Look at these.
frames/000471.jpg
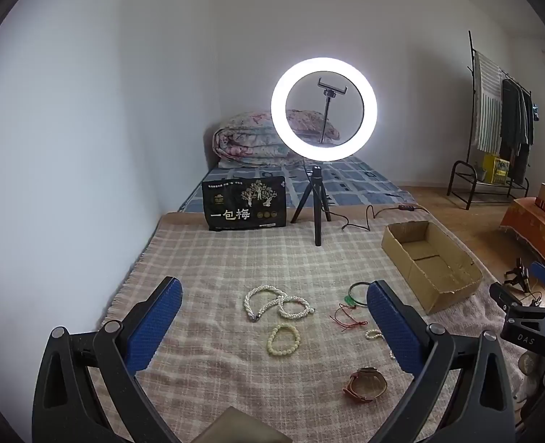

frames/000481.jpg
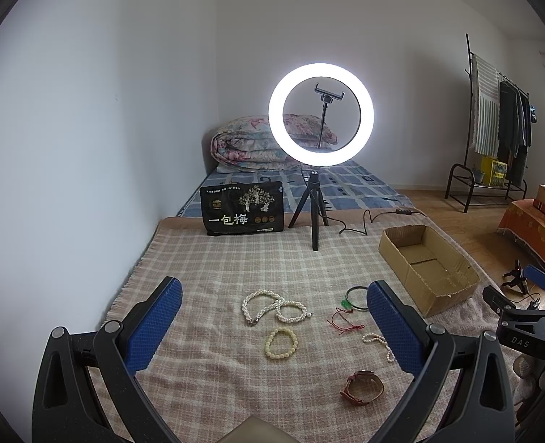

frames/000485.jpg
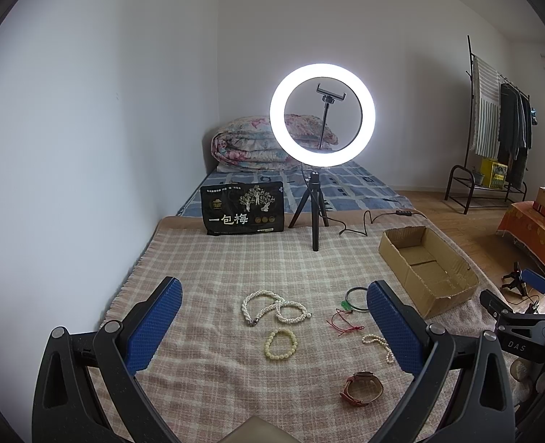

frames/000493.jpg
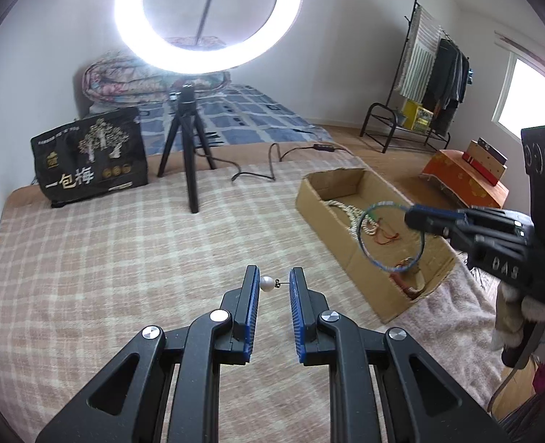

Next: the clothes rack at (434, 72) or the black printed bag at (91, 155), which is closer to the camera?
The black printed bag
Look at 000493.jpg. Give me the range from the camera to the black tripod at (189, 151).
Approximately 320 mm
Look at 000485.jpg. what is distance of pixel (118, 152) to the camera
Approximately 441 mm
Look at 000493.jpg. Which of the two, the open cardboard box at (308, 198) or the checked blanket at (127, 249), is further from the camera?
The open cardboard box
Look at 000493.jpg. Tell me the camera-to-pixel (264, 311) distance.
Approximately 244 mm
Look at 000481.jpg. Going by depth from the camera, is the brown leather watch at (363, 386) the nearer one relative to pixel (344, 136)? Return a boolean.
True
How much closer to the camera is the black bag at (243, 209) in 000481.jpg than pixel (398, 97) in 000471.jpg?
833 mm
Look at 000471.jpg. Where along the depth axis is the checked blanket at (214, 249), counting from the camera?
Approximately 561 mm
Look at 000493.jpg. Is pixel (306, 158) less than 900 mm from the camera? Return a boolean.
True
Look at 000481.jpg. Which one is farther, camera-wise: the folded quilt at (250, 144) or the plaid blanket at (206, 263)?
The folded quilt
